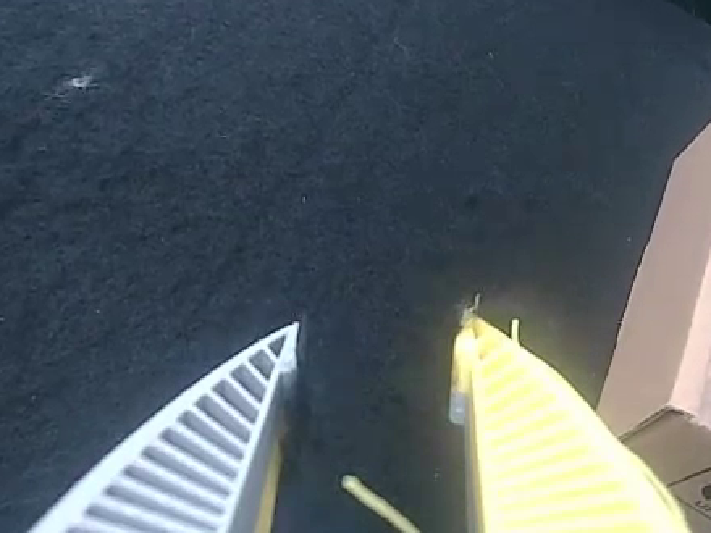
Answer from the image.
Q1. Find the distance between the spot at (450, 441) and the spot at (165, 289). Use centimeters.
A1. 9.5cm

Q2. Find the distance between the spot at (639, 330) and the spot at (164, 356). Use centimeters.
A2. 14.7cm

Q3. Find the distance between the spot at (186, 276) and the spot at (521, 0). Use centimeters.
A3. 22.0cm

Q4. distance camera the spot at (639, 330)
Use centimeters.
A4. 23.5cm

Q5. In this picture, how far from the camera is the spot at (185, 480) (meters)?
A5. 0.090m

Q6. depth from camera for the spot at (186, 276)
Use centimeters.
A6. 22.2cm

